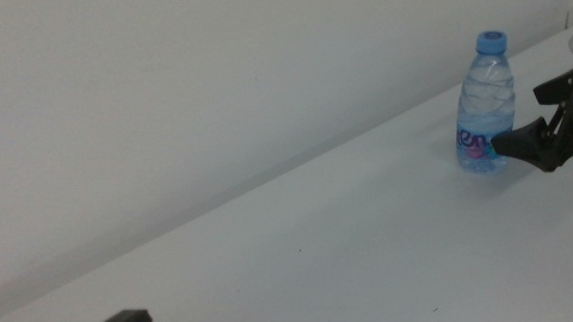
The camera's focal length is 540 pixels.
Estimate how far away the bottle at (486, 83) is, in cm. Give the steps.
Actual size ≈ 16.6 cm
Edges: (483, 173), (489, 31)
Size in pixels = √((489 - 483)² + (173 - 31)²) = 142 px
Depth = focal length × actual size / size in pixels = 540 × 16.6 / 142 = 63.1 cm
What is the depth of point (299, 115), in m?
0.735
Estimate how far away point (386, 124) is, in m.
0.772
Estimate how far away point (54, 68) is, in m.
0.531
